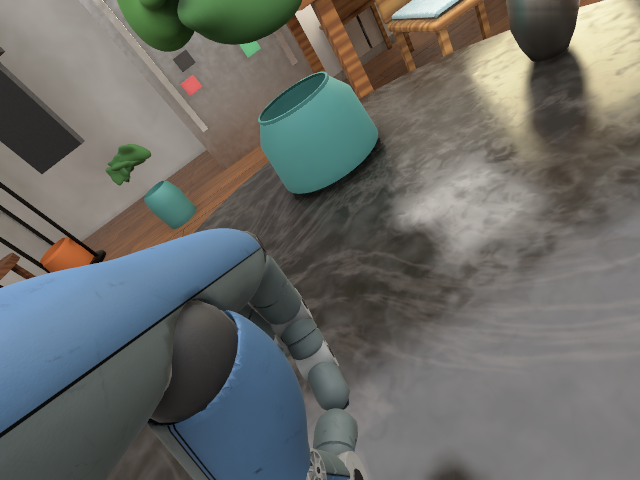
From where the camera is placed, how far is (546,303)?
36.3cm

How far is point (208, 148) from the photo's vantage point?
2.86 metres

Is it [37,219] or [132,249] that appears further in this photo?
[37,219]

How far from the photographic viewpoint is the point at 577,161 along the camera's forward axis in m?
0.47

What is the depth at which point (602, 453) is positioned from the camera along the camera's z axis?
267mm

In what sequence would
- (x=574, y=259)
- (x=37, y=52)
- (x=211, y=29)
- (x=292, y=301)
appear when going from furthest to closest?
(x=37, y=52) > (x=211, y=29) > (x=574, y=259) > (x=292, y=301)

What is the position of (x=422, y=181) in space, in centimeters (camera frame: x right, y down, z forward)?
(18.1, -10.3, 61.5)

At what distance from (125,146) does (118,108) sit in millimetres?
1553

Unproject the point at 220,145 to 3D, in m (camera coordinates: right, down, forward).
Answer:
(-0.818, -0.777, 2.872)

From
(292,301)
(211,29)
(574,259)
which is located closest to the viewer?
(292,301)

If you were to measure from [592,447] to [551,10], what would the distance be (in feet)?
2.19

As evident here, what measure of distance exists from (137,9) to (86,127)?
11.841 feet

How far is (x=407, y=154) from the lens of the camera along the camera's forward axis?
0.70 meters

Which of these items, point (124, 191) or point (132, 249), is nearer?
point (132, 249)

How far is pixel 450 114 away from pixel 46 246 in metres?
4.66

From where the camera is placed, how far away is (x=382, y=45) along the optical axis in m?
2.89

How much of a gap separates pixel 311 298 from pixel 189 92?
2.56 meters

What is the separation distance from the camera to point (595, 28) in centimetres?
65.5

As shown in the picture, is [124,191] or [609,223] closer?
[609,223]

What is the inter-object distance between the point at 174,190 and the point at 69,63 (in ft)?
6.19

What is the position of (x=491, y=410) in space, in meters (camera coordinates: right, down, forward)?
(0.159, 0.158, 0.324)

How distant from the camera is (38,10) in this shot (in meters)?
2.96

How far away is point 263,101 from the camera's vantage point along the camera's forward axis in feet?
9.13
